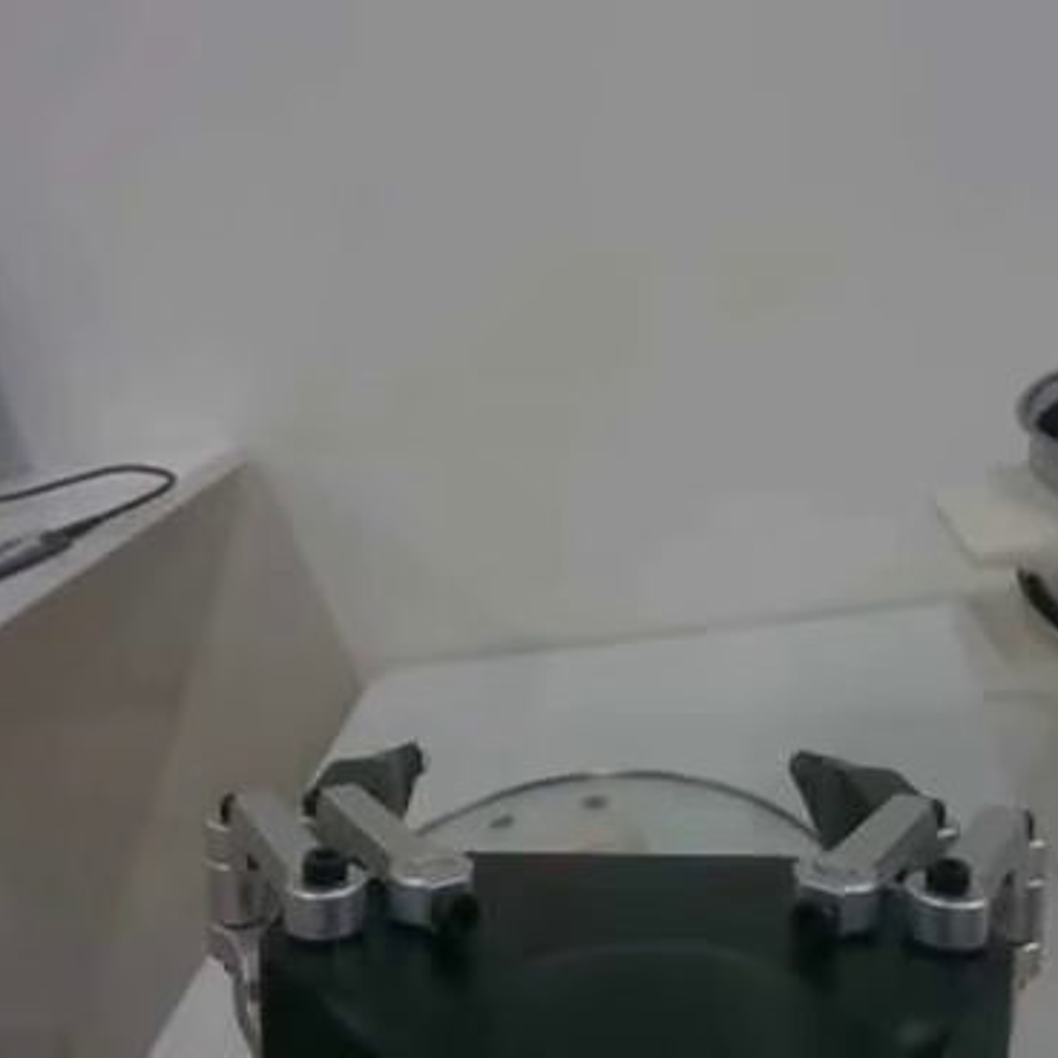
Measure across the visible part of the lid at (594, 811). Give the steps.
Physical size ≈ 19.6 cm
Opposite edges: (461, 809), (792, 814)
Size in pixels = √((792 − 461)² + (814 − 809)²) = 331 px
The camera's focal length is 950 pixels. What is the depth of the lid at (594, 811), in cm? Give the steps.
Distance = focal length × physical size ÷ size in pixels = 950 × 19.6 ÷ 331 = 56.3 cm
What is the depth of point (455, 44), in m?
0.663
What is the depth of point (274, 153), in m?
0.699
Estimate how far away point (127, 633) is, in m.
0.823
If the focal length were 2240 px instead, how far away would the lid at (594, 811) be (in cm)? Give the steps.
Distance = focal length × physical size ÷ size in pixels = 2240 × 19.6 ÷ 331 = 132.6 cm
